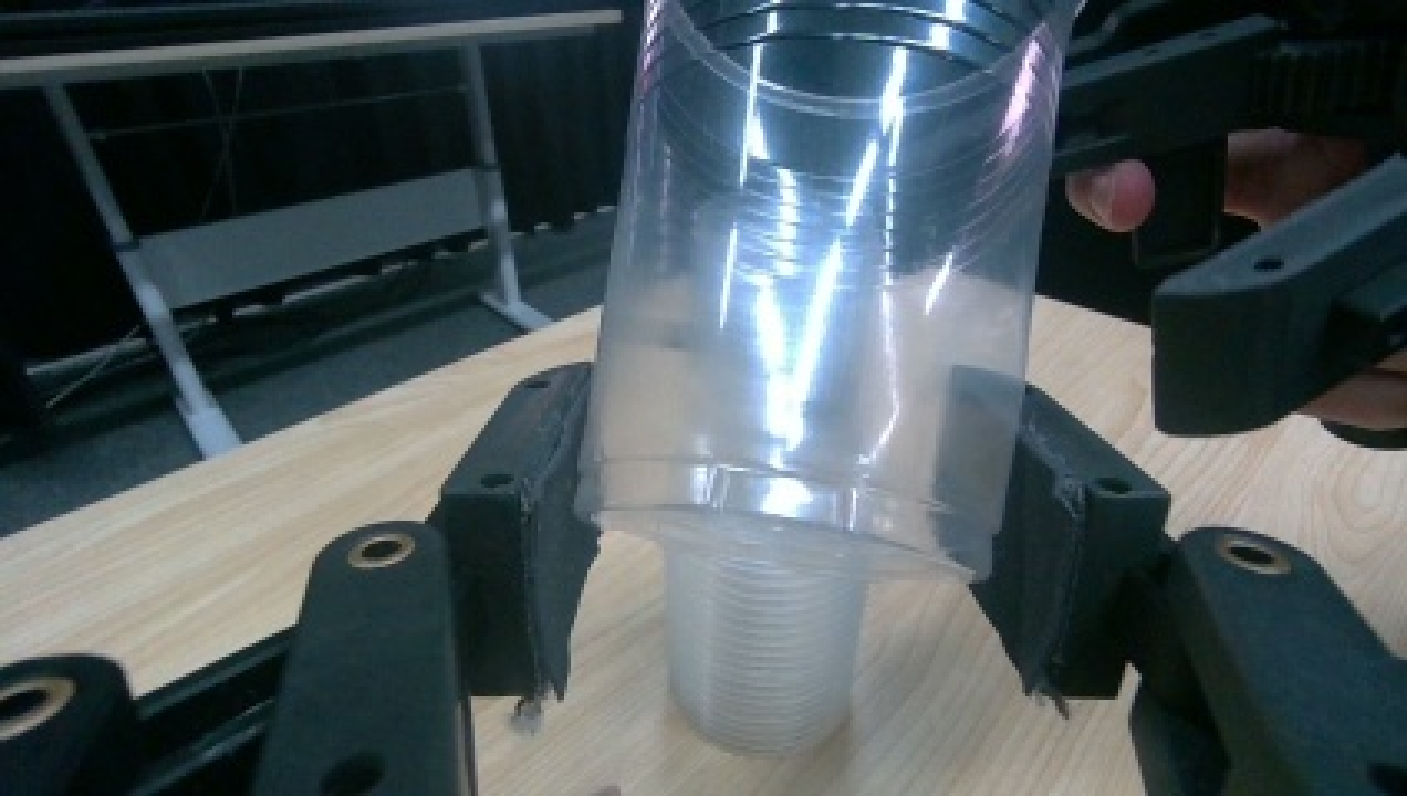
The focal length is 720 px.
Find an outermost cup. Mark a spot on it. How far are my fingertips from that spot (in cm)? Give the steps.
Where the fingertips would meet: pixel (764, 446), depth ≈ 11.4 cm
Outermost cup: pixel (841, 124), depth ≈ 7.3 cm
Ahead = object depth − fingertip depth = 7.3 − 11.4 = -4.1 cm
Right of the fingertips ≈ 0.4 cm
Down from the fingertips ≈ -3.6 cm
Straight-line distance = √(ahead² + right² + down²) = √((-4.1)² + 0.4² + (-3.6)²) = 5.5 cm
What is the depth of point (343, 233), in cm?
160.6
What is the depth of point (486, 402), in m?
0.46
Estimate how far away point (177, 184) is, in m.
1.56
